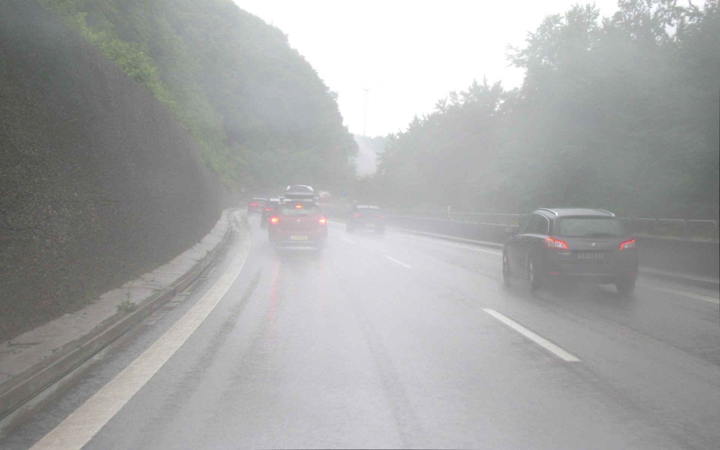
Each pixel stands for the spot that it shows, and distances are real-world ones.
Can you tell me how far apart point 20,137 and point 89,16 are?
18609mm

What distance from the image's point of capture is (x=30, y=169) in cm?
1495

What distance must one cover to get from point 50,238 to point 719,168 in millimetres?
47292

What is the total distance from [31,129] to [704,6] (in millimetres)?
57867

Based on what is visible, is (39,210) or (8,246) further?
(39,210)

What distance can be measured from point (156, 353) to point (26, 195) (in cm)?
289

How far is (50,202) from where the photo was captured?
51.0 feet

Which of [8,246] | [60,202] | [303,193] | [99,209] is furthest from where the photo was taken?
[303,193]

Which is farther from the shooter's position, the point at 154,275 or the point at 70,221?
the point at 154,275

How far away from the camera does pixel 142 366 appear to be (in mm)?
11764

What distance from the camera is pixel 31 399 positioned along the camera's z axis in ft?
32.4

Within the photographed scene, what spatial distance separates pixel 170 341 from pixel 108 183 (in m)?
7.08

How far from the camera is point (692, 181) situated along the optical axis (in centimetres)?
6156

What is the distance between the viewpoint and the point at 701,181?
61.4 meters

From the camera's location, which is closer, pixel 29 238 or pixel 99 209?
pixel 29 238

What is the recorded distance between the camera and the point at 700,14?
6754 cm

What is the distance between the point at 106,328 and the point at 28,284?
1061mm

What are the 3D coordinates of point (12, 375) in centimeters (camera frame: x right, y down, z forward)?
(-278, 124, 1034)

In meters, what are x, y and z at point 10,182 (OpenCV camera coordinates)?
(-3.75, -0.41, 13.89)

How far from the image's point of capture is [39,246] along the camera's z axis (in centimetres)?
1443

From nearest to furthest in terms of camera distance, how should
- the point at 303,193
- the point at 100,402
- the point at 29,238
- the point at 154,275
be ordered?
the point at 100,402, the point at 29,238, the point at 154,275, the point at 303,193

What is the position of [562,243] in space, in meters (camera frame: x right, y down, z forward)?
(3.26, 0.37, 20.48)

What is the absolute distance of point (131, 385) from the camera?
35.0 feet
